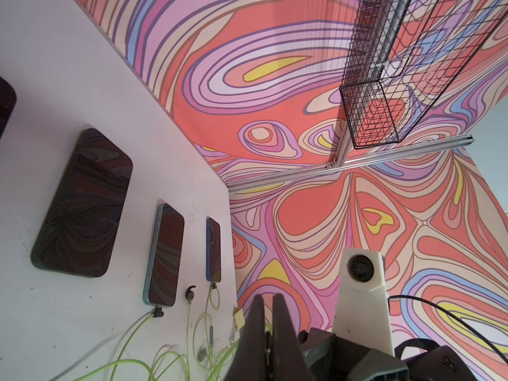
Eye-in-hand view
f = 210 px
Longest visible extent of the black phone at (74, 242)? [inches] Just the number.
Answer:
5.8
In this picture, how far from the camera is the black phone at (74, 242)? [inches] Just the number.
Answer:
8.0
